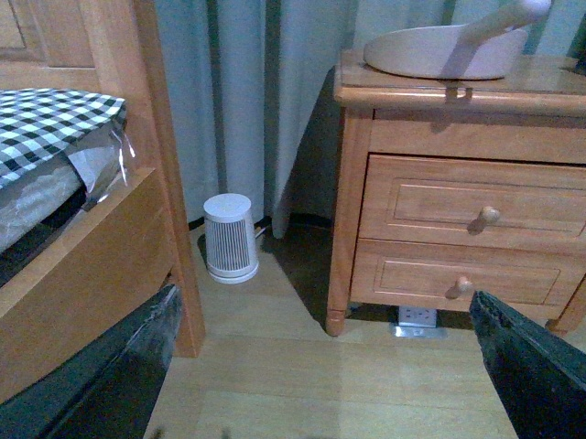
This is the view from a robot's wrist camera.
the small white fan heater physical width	118 millimetres.
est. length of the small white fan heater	223 millimetres.
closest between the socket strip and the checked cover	The checked cover.
